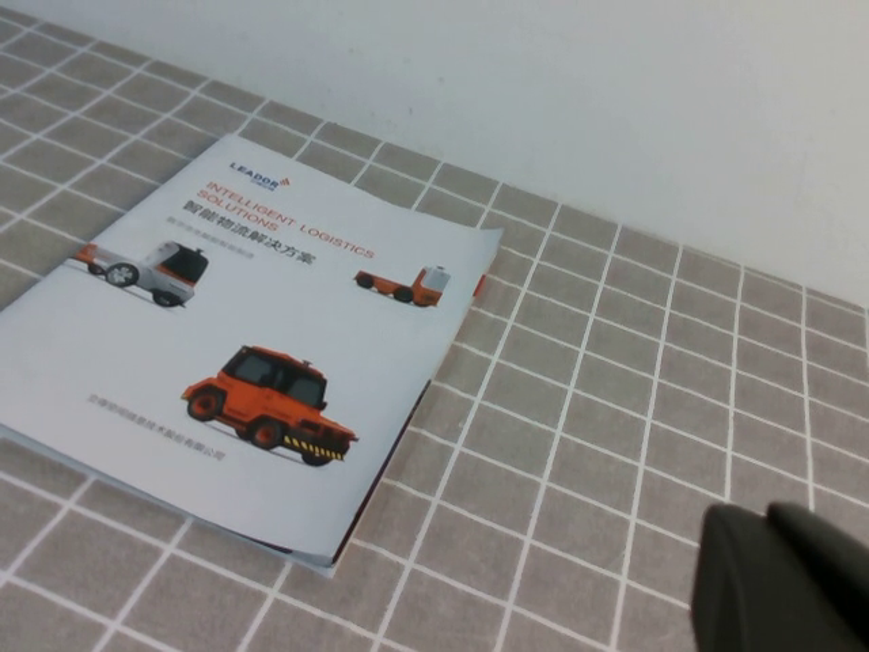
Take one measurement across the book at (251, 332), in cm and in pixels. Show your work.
Actual size ≈ 21.1 cm
Endpoints: (70, 255), (418, 403)
Size in the image = √((418 - 70)² + (403 - 255)²) = 378 px
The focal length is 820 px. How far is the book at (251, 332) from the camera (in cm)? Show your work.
Depth = focal length × actual size / size in the image = 820 × 21.1 / 378 = 45.8 cm
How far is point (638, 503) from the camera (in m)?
0.432
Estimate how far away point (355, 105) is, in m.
0.638
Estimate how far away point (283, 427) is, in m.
0.412
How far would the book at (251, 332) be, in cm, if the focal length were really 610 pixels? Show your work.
Depth = focal length × actual size / size in the image = 610 × 21.1 / 378 = 34.1 cm
